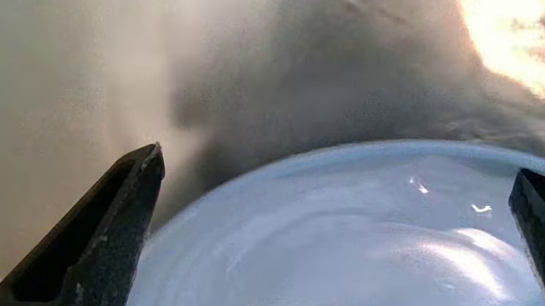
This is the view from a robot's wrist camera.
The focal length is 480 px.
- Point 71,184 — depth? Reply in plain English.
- The depth is 14.8 centimetres.
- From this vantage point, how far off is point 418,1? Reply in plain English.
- Close to 12.1 centimetres.
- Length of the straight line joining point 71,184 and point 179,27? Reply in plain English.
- Roughly 6.0 centimetres.
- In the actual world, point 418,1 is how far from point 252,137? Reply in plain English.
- Estimated: 5.7 centimetres.
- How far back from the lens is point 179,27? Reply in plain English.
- About 12.8 centimetres from the camera.
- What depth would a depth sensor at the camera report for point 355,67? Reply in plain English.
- Maybe 12.9 centimetres.
